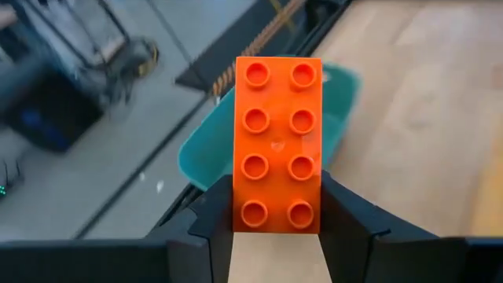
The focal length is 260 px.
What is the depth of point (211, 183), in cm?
31.9
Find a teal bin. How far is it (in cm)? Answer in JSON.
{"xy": [205, 156], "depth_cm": 31.2}
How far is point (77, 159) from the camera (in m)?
1.87
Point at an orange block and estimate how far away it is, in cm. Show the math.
Pixel: (277, 175)
Edges: (275, 232), (279, 58)
Apparent span = √((279 - 275)² + (232 - 58)²) = 174 px
True span ≈ 6.2 cm
Depth = focal length × true span / apparent span = 260 × 6.2 / 174 = 9.3 cm
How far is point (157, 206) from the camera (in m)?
1.40
